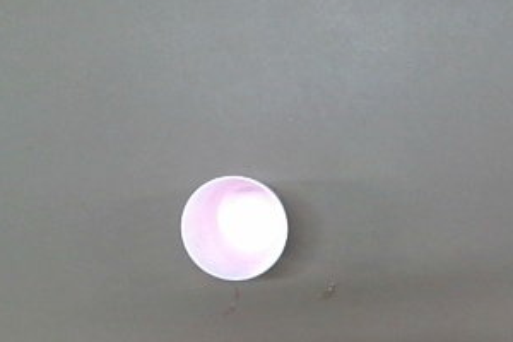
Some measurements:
What width must the gripper clear to close on the pink cup near (231, 219)? In m, please. -> 0.085
I want to know how far the pink cup near (231, 219) is from the camera. In m, please. -> 0.548
